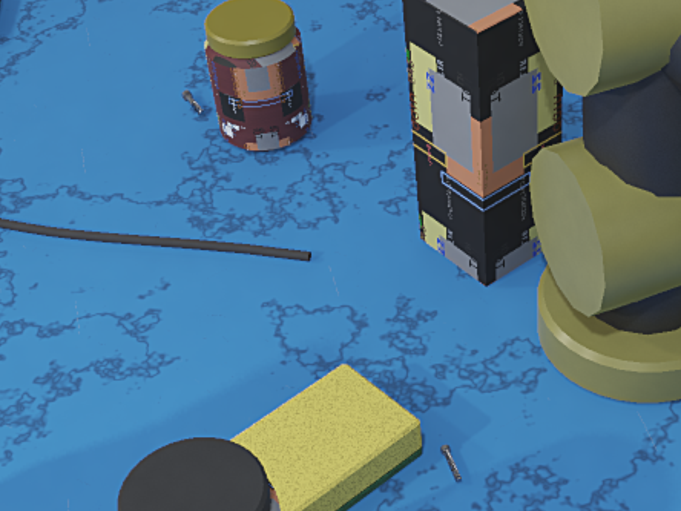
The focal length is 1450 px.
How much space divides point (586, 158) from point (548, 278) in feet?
0.406

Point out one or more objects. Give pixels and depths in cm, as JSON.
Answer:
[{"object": "box", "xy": [477, 112], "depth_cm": 87.4}, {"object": "sponge", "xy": [332, 448], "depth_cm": 83.5}]

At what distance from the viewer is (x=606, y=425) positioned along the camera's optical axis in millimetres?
866

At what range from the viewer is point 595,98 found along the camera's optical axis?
0.789m

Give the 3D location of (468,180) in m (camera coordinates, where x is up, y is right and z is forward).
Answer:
(0.048, 0.082, 0.920)

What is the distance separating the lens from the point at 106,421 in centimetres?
91.0

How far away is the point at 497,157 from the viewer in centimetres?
90.5

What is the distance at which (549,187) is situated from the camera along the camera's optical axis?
2.788ft

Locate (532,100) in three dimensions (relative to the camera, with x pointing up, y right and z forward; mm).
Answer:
(97, 120, 899)

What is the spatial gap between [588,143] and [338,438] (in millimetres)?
223

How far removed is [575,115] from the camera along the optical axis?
1.102 metres

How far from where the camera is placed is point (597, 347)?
0.867 meters

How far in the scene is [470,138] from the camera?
895 mm
